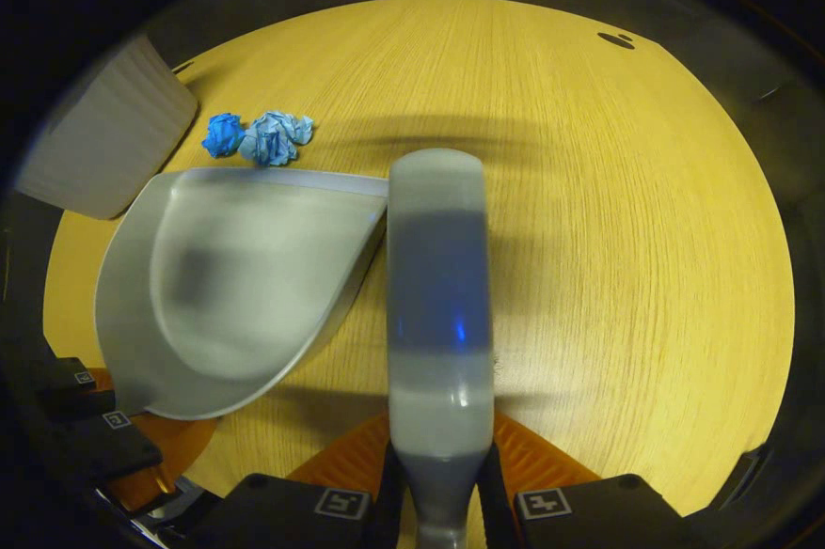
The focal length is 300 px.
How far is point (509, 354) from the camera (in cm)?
13.8
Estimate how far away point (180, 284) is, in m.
0.147
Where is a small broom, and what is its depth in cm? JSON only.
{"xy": [438, 303], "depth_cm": 9.4}
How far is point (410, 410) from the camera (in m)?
0.091
